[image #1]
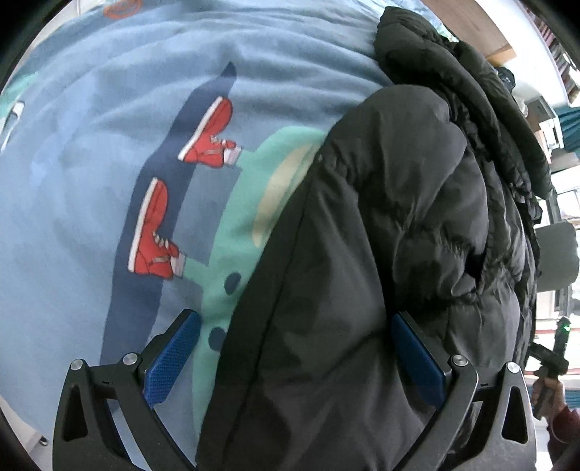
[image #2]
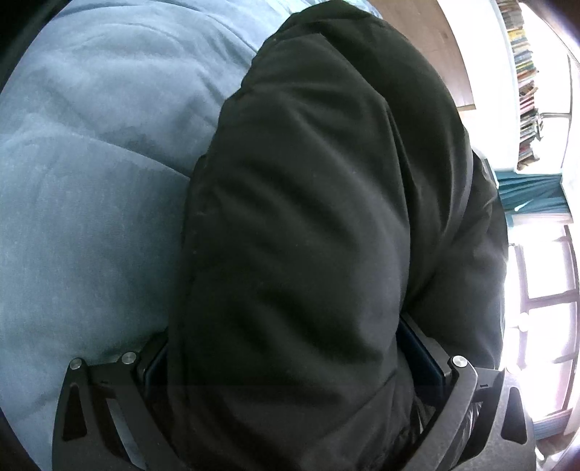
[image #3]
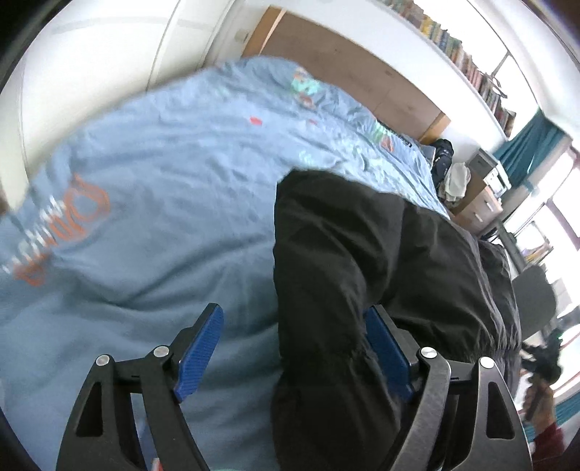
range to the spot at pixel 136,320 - 15 cm
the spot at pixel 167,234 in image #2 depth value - 9 cm
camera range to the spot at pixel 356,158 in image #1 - 10 cm
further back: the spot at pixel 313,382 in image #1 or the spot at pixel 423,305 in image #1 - The spot at pixel 423,305 in image #1
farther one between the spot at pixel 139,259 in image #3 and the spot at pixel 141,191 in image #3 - The spot at pixel 141,191 in image #3
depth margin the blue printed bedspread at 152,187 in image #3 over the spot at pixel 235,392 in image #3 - 8 cm
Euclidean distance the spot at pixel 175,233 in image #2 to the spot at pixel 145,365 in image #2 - 6 cm
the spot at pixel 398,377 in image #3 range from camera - 7 cm
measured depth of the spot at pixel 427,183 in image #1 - 10 cm
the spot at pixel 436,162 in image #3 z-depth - 132 cm
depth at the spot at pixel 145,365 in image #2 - 6 cm
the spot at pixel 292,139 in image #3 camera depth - 51 cm
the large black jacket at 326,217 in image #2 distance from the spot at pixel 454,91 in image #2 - 155 cm
